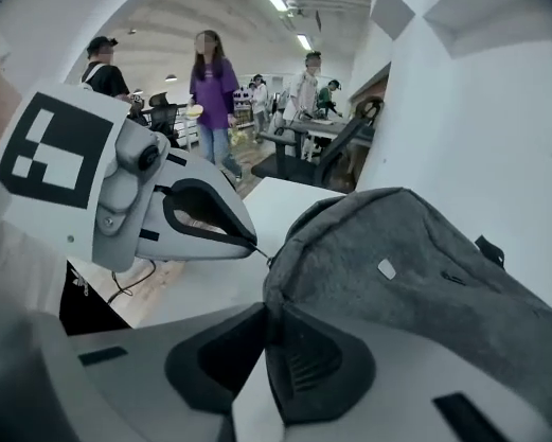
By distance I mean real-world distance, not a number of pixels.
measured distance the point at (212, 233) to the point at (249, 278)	8.0 cm
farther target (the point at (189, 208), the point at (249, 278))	the point at (249, 278)
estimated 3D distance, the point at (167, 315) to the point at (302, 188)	32.2 cm
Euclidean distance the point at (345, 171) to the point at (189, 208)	273.9 cm
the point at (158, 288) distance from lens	87.1 cm
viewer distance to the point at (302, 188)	34.6 cm
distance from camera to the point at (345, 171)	246.0 cm
